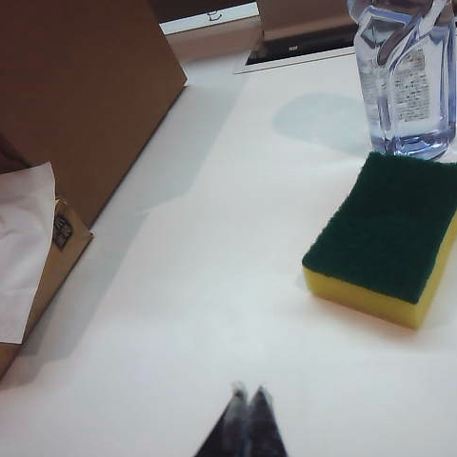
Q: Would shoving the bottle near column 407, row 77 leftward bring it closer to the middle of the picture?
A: yes
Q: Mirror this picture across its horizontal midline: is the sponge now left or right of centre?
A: right
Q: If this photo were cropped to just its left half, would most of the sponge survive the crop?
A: no
